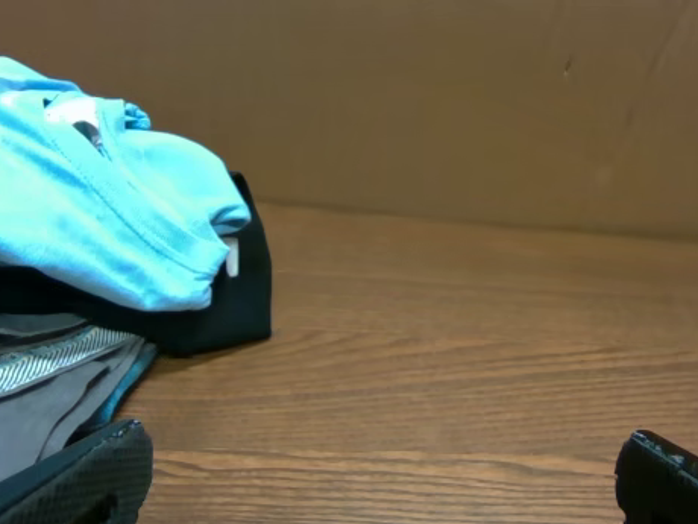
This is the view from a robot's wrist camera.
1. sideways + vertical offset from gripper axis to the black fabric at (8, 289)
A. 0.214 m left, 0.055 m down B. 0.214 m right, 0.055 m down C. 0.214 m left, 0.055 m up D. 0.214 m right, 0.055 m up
A
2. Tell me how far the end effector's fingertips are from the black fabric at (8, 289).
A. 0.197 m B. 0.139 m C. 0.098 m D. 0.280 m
D
